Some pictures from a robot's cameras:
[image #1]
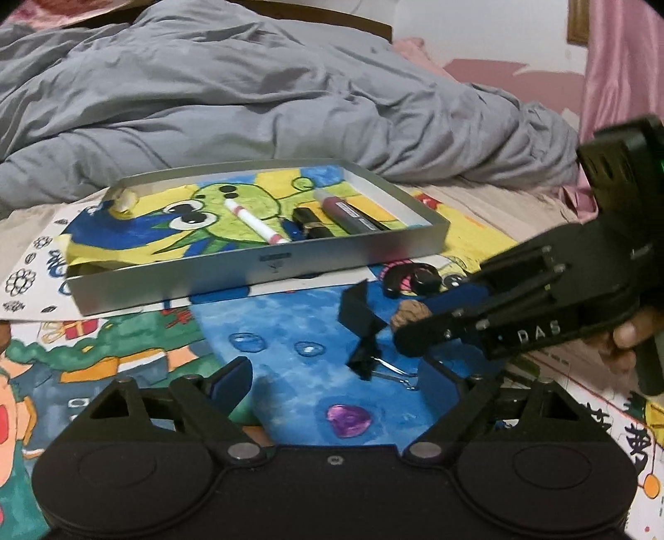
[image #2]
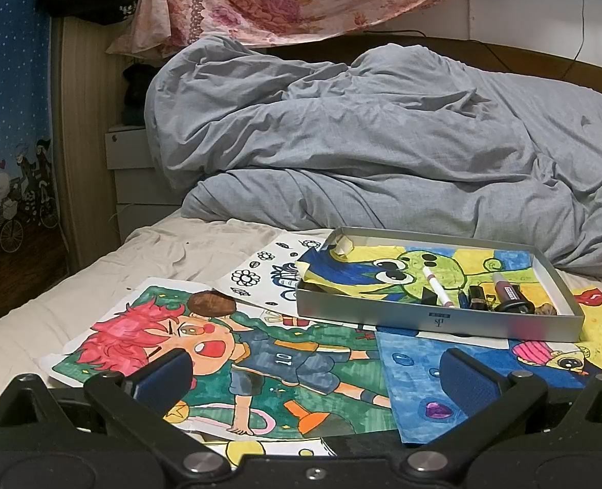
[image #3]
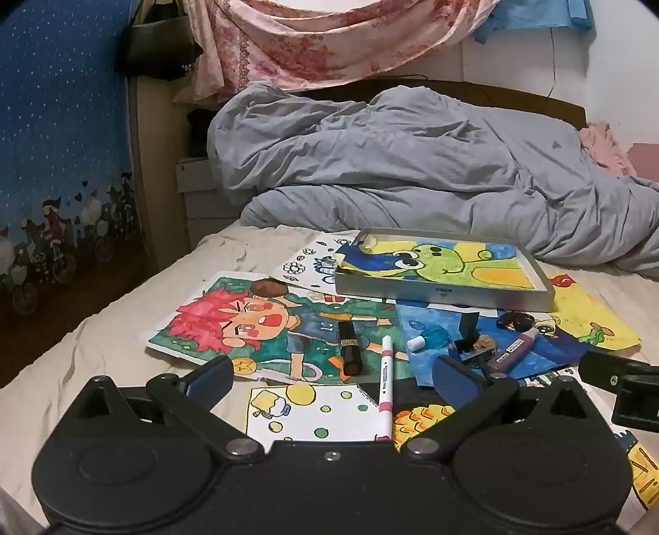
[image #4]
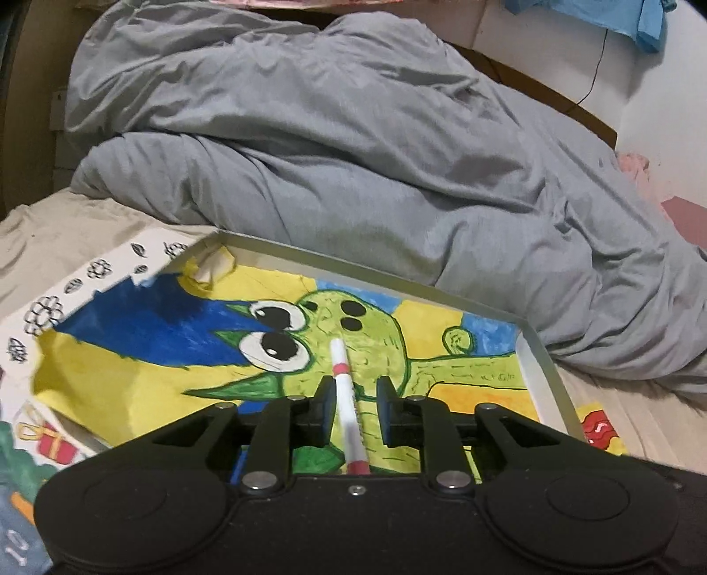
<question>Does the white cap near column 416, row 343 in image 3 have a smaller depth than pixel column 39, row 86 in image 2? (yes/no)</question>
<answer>Yes</answer>
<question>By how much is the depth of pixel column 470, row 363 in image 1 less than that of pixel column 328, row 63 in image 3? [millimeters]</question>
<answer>884 mm</answer>
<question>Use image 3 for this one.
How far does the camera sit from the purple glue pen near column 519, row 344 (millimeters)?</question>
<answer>314 mm</answer>
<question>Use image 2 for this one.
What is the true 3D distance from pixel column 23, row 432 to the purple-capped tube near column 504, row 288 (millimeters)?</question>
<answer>508 mm</answer>
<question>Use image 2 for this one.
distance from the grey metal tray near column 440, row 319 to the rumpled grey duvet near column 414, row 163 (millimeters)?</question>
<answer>351 mm</answer>
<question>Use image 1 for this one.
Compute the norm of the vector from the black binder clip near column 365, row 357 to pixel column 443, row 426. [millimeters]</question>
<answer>117 mm</answer>
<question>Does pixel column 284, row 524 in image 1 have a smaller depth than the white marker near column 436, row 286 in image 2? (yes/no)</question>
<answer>Yes</answer>
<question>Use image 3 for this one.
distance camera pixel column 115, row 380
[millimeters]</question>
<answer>282 mm</answer>
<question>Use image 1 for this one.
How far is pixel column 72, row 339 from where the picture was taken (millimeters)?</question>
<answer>160 mm</answer>
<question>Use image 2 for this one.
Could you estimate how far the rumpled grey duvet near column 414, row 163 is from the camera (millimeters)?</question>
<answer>659 mm</answer>
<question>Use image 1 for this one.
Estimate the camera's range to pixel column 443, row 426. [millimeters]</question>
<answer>68 mm</answer>
